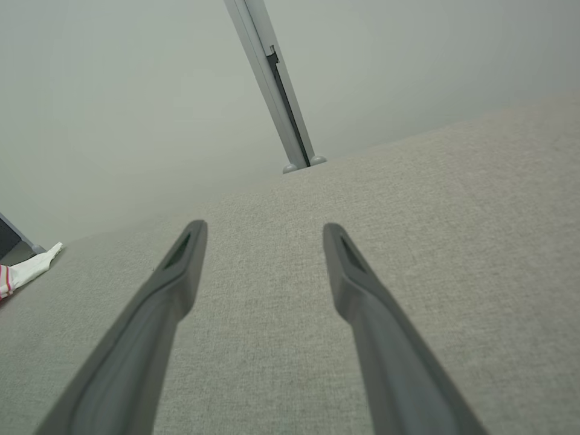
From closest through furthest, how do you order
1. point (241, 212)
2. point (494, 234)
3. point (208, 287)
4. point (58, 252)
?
point (494, 234)
point (208, 287)
point (241, 212)
point (58, 252)

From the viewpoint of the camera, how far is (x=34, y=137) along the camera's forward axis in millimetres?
727

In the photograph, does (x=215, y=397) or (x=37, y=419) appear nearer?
(x=215, y=397)

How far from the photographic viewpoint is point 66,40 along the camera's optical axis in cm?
58.5

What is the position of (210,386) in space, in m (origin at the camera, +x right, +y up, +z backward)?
(-0.054, -0.116, -0.198)

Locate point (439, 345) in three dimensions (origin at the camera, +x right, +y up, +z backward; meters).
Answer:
(0.086, -0.074, -0.175)

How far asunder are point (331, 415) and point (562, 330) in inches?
5.21

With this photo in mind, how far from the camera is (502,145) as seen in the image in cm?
30.5

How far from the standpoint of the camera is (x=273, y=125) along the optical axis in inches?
26.41

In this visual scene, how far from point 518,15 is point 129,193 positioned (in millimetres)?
948

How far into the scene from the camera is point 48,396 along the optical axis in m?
0.24

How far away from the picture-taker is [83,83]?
63.7 cm

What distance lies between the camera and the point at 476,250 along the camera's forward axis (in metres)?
0.22

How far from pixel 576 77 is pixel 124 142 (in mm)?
978

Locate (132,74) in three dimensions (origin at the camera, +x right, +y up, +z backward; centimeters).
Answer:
(-34.9, 31.8, -62.0)

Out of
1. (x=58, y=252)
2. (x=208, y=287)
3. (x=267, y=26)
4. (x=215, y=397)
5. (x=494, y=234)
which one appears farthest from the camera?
(x=267, y=26)

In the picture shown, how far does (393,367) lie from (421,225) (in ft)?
0.69

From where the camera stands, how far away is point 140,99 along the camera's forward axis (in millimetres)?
653

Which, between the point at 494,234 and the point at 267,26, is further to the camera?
the point at 267,26

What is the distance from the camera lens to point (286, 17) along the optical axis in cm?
54.7

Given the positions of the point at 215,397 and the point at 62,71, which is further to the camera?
the point at 62,71

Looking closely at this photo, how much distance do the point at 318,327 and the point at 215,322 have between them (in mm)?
88

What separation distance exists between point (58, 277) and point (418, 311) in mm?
488
